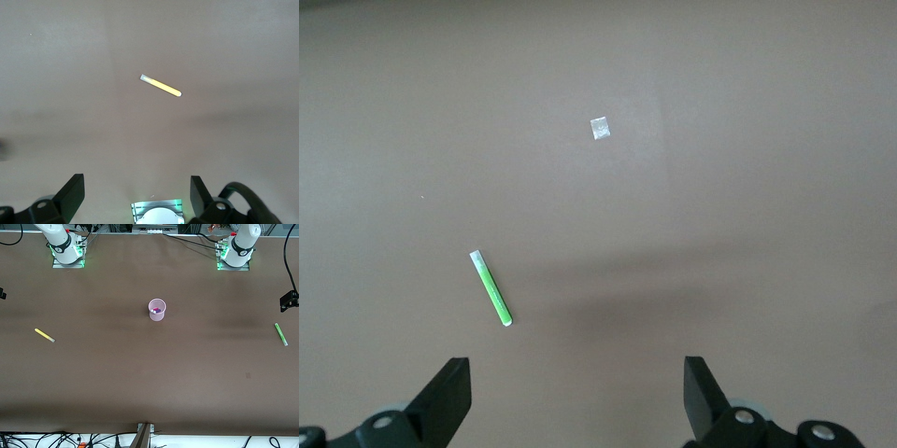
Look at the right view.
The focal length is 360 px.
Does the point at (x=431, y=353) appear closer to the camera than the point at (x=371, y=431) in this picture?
No.
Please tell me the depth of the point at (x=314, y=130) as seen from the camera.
Somewhere near 57.4 cm.
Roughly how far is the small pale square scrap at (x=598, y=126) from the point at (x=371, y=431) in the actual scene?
Somewhere around 49.0 cm.
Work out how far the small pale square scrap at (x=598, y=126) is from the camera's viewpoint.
Roughly 54.0 cm from the viewpoint.
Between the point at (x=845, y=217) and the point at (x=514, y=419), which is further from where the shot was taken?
The point at (x=514, y=419) sits farther back.
